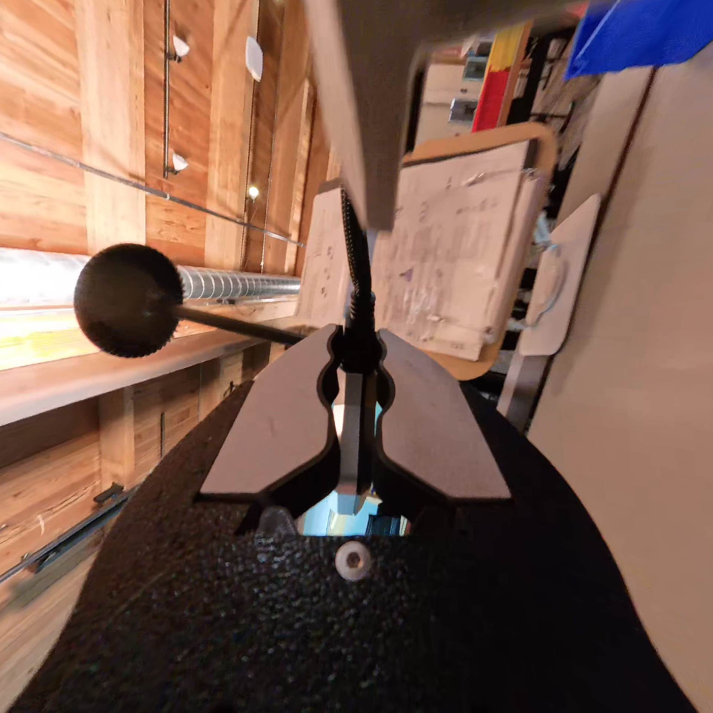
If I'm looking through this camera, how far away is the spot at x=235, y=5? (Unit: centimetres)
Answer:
That's 282.7 cm.
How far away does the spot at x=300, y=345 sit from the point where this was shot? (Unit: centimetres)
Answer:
The camera is 11.1 cm from the spot at x=300, y=345.
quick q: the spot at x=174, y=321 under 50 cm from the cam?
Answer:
no
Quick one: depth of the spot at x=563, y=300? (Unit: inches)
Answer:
It's about 16.9 in away.
